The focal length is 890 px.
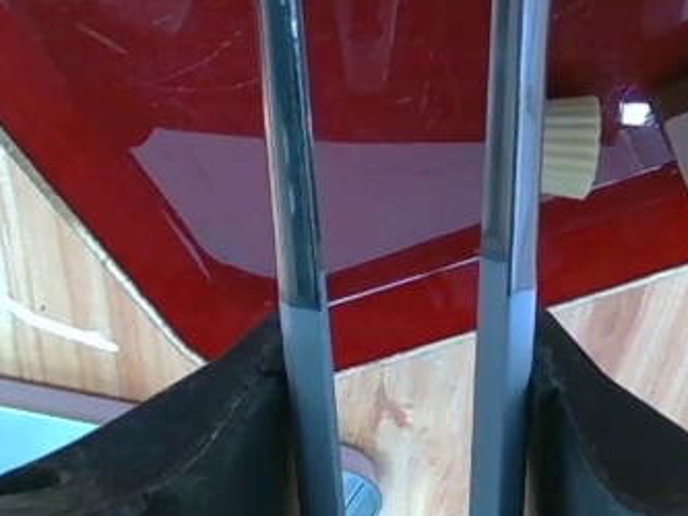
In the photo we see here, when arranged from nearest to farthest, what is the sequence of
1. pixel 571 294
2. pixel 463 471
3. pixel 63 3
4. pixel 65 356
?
pixel 63 3, pixel 571 294, pixel 65 356, pixel 463 471

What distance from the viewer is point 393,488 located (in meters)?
0.311

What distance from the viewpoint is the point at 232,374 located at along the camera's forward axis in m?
0.109

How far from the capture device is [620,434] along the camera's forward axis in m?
0.084

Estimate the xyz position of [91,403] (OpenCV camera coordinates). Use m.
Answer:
(-0.071, 0.041, 0.268)

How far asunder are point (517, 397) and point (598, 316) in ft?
0.507

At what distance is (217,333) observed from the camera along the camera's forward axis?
0.240m

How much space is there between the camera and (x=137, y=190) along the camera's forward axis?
0.708ft

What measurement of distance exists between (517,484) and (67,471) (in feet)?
0.182

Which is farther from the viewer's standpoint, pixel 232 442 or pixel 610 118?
pixel 610 118

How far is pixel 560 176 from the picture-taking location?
193 millimetres

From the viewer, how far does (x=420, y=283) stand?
23.3 centimetres

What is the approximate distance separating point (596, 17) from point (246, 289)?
0.371 feet

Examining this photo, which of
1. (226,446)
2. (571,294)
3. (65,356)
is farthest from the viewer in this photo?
(65,356)

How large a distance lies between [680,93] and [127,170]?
0.128 m

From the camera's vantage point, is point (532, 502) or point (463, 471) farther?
point (463, 471)

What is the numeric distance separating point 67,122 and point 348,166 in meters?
0.063

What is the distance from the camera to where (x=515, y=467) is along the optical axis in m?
0.111

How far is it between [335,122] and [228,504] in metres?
0.126

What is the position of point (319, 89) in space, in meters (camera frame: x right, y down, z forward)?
(-0.005, -0.037, 0.197)

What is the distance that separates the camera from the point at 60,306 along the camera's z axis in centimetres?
24.6

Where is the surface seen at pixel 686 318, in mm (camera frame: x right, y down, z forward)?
(102, 18, 255)
